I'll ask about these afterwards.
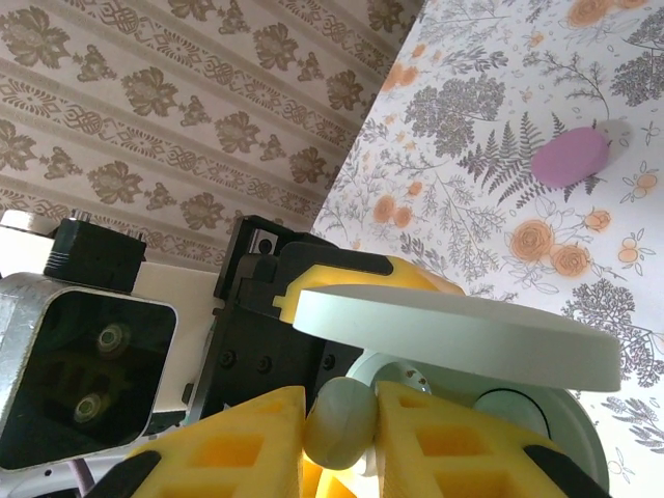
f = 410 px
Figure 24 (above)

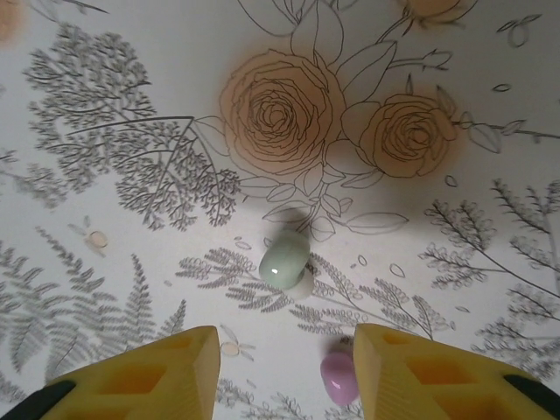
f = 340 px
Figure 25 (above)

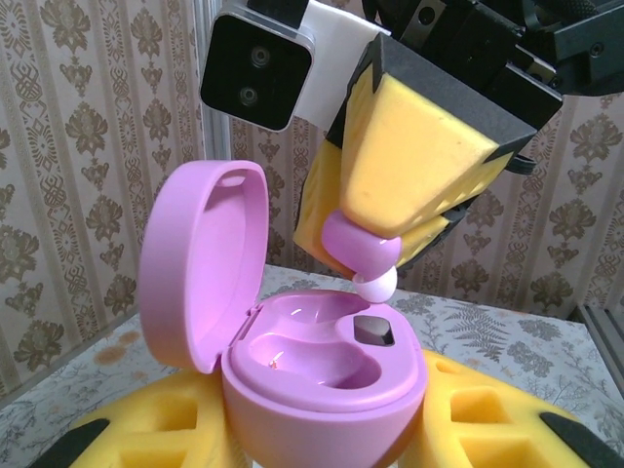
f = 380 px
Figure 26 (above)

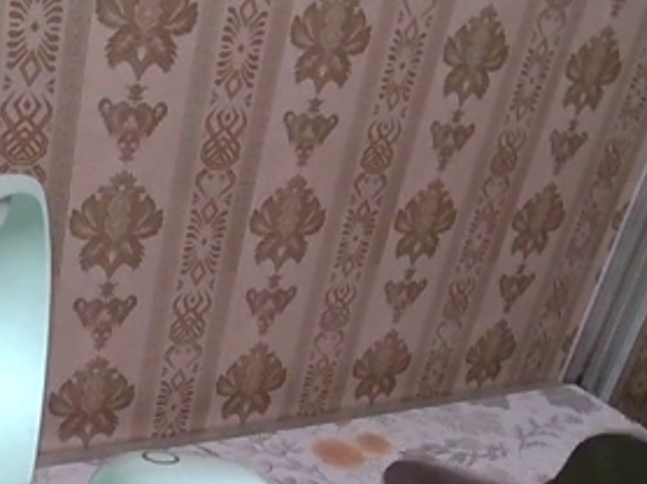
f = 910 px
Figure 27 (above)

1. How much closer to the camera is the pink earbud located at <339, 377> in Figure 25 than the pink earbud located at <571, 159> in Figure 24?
8.4 in.
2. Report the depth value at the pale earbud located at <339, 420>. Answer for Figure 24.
3.2 in.
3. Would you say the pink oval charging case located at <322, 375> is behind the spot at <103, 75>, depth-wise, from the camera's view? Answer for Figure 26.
Nope.
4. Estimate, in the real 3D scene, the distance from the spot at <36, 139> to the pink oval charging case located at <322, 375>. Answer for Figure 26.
21.8 in.
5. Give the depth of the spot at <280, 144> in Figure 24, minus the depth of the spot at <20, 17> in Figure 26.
9.6 in.
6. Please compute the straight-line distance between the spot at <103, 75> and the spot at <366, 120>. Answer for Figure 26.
23.2 in.
